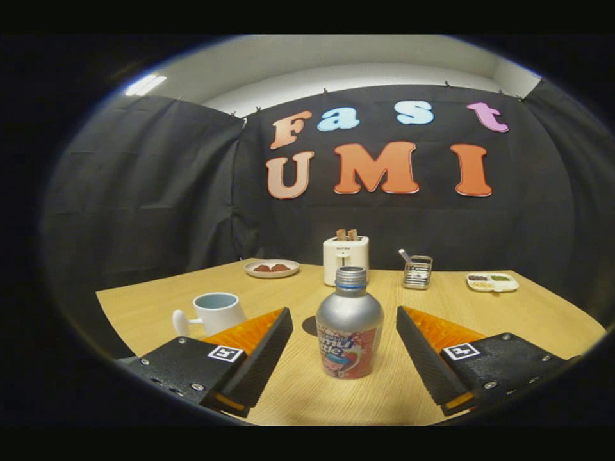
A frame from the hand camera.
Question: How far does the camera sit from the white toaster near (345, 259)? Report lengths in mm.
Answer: 619 millimeters.

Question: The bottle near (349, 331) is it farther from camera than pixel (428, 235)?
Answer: No.

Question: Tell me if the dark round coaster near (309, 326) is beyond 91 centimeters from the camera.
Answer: No.

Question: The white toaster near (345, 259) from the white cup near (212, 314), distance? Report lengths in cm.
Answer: 44.0 centimeters.

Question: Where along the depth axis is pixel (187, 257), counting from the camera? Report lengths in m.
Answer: 0.980 meters.

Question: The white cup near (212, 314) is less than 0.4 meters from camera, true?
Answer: Yes.

